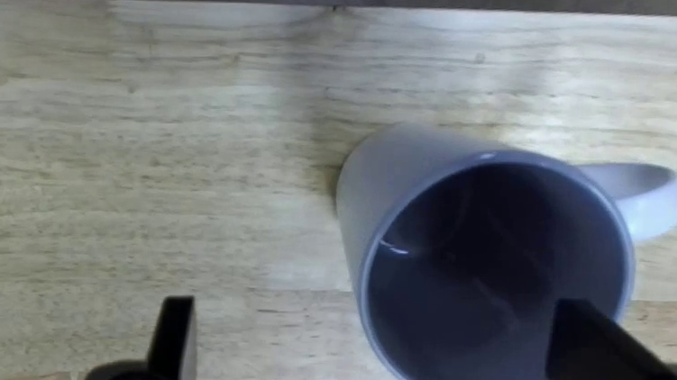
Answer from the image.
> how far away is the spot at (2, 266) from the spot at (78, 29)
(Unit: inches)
4.9
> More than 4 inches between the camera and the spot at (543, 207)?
Yes
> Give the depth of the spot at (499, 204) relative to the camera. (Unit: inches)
11.7
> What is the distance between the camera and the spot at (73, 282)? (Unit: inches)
12.7
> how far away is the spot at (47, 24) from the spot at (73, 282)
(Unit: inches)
5.0
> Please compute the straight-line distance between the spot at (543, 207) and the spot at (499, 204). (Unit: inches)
1.7
